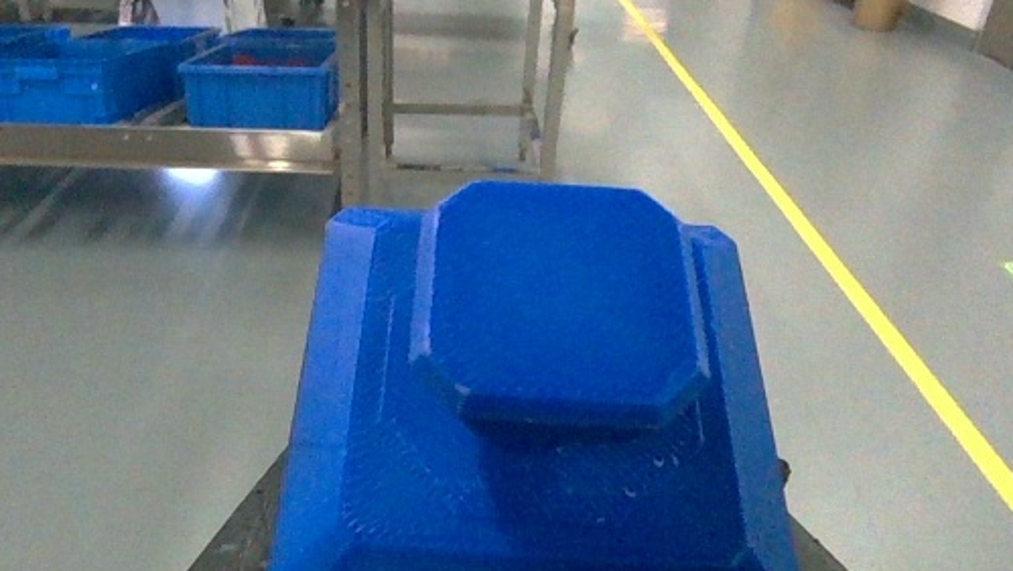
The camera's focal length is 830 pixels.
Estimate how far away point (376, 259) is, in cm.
8.0
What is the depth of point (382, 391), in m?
0.070
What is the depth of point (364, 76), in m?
2.111
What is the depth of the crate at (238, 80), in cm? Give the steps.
True span ≈ 35.9 cm
Endpoints: (183, 80), (335, 80)
Span in pixels = 335 − 183 = 152 px
Depth = focal length × true span / span in pixels = 830 × 35.9 / 152 = 196.0 cm
